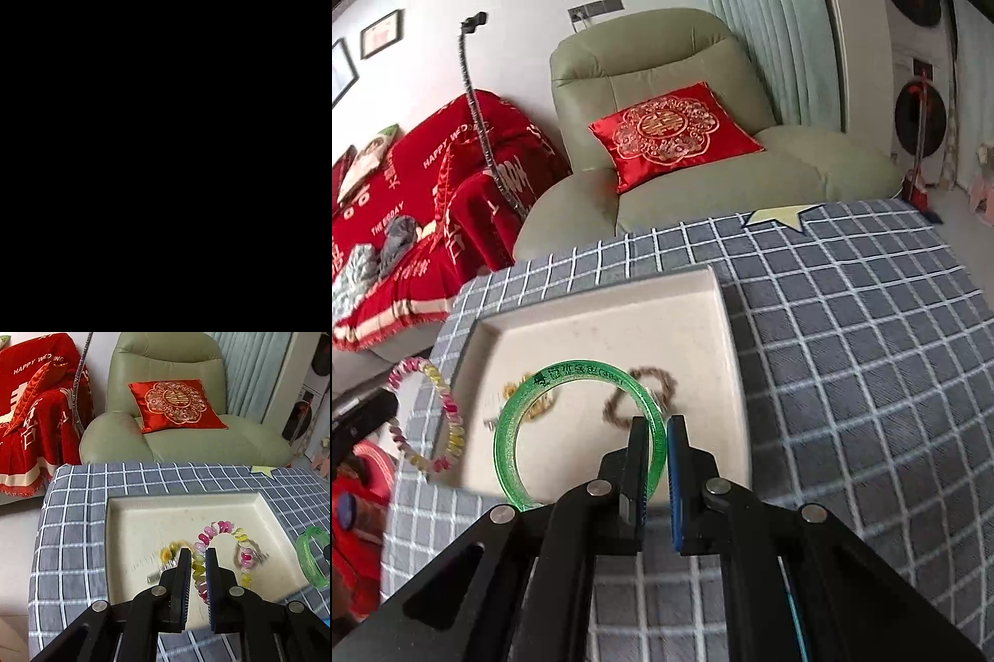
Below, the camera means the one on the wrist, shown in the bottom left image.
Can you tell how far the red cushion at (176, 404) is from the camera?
Measured from the camera, the red cushion at (176, 404) is 0.841 m away.
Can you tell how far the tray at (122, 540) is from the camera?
Measured from the camera, the tray at (122, 540) is 0.280 m away.
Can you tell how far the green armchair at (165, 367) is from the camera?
Measured from the camera, the green armchair at (165, 367) is 0.970 m away.
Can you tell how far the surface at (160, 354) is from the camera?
Measured from the camera, the surface at (160, 354) is 0.932 m away.
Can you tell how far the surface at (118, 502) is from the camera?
Measured from the camera, the surface at (118, 502) is 0.311 m away.
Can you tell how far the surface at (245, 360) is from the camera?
Measured from the camera, the surface at (245, 360) is 0.973 m away.
